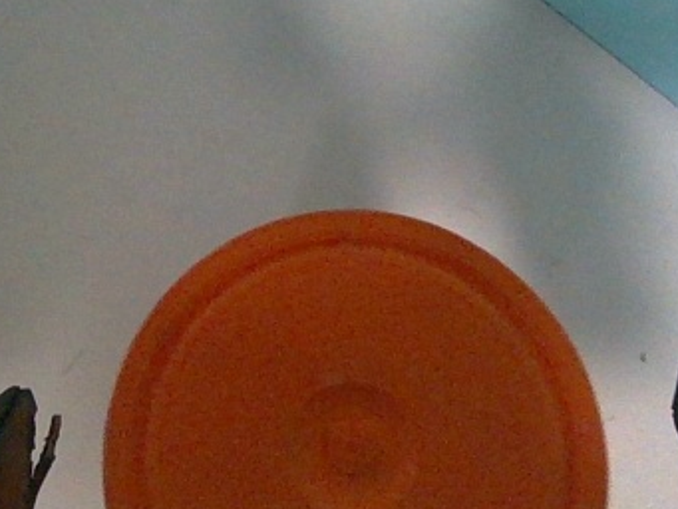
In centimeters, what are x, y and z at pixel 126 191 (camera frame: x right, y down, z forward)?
(-4.4, -1.3, 15.9)

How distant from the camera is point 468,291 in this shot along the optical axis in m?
0.079

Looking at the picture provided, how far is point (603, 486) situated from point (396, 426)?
0.75 inches

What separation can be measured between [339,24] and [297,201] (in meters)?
0.042

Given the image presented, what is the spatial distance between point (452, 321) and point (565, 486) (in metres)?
0.018

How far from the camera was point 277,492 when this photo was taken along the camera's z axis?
73 mm

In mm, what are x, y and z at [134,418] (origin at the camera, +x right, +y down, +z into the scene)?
(-19, 15, 74)

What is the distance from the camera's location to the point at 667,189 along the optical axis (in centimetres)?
16.9

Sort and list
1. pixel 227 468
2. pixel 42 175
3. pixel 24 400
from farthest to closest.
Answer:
pixel 42 175 → pixel 24 400 → pixel 227 468

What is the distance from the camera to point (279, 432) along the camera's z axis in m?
0.074

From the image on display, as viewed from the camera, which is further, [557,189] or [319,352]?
[557,189]

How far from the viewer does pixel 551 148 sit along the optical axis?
169 millimetres

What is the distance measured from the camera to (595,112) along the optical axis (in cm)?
17.2

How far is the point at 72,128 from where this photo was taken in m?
0.161

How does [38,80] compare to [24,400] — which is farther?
[38,80]

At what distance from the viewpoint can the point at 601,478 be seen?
7.5 cm

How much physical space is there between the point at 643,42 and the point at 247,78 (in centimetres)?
8.0

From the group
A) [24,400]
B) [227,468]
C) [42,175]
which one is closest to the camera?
[227,468]

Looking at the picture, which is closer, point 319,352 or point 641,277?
point 319,352

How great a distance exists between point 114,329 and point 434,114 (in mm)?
79

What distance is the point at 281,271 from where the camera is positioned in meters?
0.078

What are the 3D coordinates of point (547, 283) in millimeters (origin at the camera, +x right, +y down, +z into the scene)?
(41, 6, 162)
